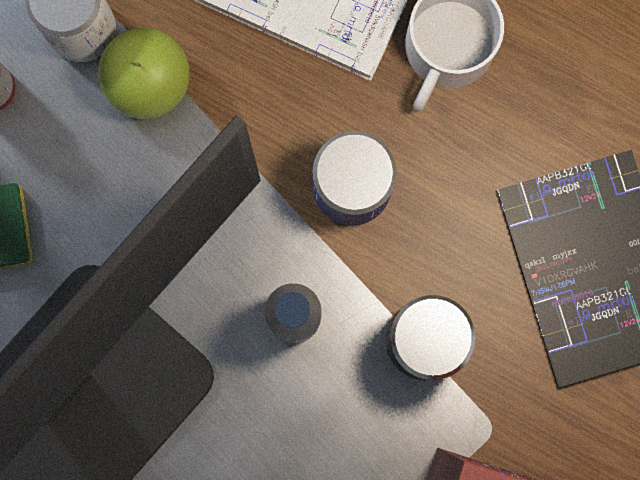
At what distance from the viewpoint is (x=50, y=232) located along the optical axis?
1545 mm

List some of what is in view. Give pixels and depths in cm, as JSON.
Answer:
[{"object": "mug", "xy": [452, 42], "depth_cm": 155.8}]

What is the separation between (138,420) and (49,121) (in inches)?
11.59

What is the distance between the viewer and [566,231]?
153.5cm

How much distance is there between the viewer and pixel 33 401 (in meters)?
1.228

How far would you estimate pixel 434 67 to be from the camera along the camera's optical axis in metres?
1.484

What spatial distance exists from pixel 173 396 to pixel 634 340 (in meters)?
0.431

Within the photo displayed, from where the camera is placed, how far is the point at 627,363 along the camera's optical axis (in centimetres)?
152.5

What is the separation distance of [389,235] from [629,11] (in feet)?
1.030

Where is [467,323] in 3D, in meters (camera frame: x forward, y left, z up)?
(1.429, -0.128, -0.073)

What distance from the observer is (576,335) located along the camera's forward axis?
152.7 centimetres

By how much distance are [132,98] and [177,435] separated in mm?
315

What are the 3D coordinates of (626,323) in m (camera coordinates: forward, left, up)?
(1.528, -0.285, -0.078)

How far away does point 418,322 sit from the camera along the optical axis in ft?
4.688

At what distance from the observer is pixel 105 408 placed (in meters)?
1.521
